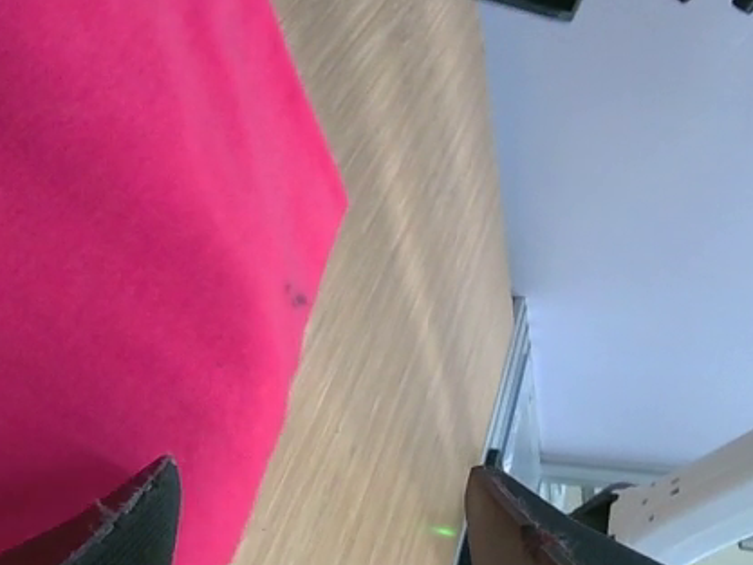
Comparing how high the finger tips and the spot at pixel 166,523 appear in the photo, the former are higher.
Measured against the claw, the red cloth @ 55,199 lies left.
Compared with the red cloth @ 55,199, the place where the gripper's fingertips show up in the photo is lower.
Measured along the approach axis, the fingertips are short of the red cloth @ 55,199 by 3 centimeters.
